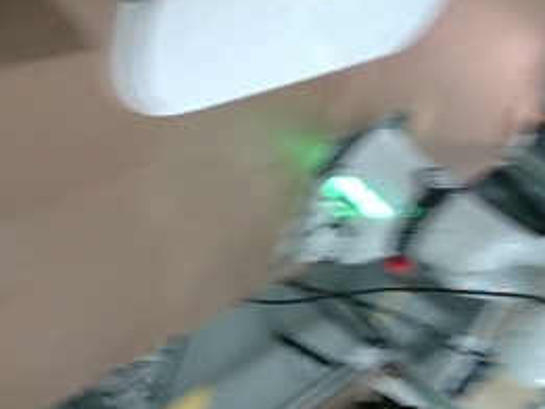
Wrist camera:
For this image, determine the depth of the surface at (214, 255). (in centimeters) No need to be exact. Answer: Maybe 102 cm.
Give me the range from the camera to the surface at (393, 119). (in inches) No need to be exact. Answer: That's 47 in.
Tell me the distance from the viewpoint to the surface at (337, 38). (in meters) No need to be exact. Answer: It's about 0.59 m away.
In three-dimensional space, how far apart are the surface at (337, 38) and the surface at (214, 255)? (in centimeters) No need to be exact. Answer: Estimated: 48 cm.
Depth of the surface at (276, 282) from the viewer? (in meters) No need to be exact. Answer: The depth is 1.23 m.
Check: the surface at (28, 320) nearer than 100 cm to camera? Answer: yes
